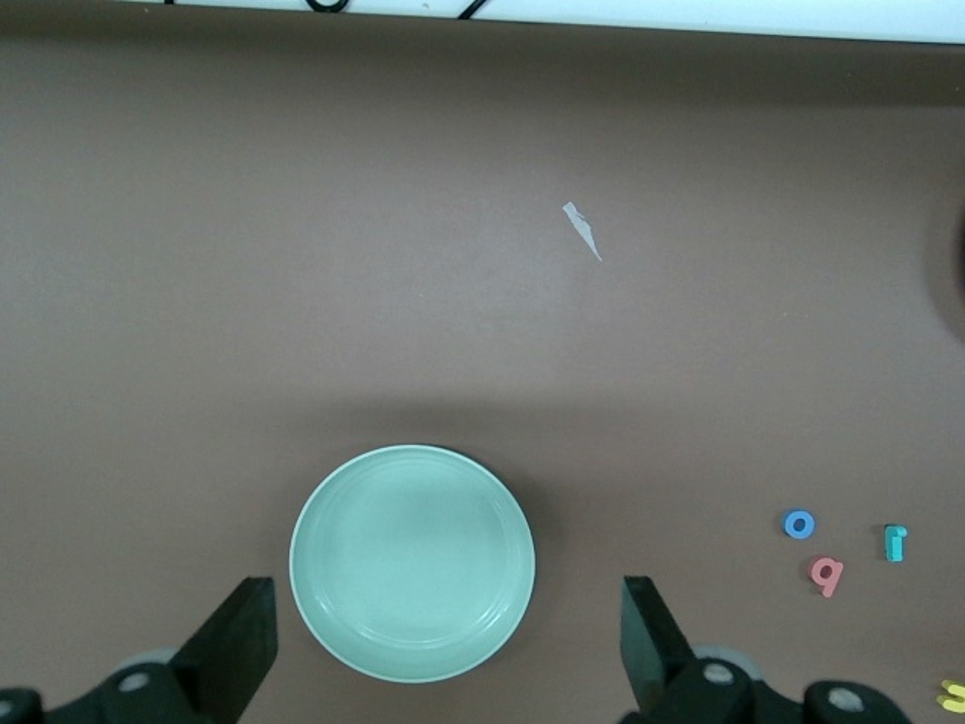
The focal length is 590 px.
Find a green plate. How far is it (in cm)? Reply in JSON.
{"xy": [413, 558], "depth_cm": 49.2}
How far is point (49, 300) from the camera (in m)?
0.480
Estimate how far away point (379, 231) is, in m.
0.481
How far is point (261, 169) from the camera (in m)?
0.476
